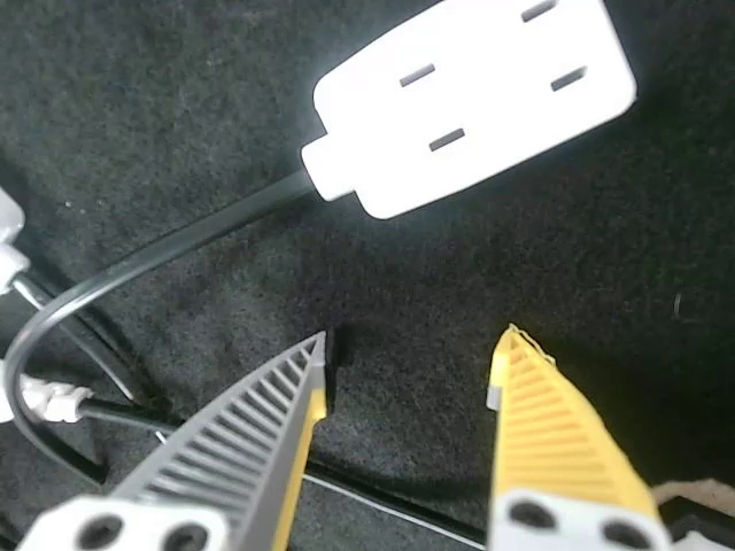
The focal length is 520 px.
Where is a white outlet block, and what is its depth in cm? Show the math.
Pixel: (471, 103)
Edge pixels: (305, 165), (610, 21)
Span in pixels = √((610 - 305)² + (165 - 21)²) = 337 px
Real span ≈ 5.7 cm
Depth = focal length · real span / span in pixels = 520 · 5.7 / 337 = 8.8 cm
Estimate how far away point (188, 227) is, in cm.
11.3
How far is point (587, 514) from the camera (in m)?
0.072
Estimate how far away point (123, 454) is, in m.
0.149
